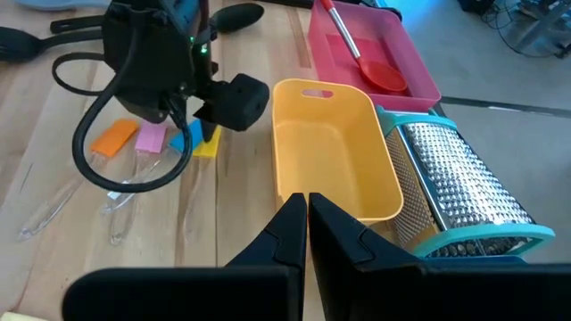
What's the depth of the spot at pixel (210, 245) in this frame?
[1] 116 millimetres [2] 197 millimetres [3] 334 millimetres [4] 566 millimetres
3
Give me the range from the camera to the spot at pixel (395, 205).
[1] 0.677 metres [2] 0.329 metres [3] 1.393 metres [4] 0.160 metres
2
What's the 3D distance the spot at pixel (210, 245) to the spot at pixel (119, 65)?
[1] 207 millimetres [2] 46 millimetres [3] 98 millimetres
1
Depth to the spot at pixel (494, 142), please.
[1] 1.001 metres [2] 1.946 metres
2
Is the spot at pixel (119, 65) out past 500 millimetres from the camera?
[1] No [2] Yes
1
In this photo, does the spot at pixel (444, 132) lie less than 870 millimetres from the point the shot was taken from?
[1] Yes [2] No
1
